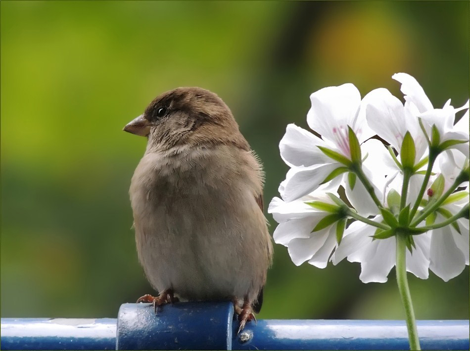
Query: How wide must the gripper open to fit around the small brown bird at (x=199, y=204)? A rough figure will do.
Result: roughly 2 inches
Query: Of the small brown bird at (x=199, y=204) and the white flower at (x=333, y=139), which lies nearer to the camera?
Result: the white flower
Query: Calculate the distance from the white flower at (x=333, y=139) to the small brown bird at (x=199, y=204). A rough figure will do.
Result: roughly 5 inches
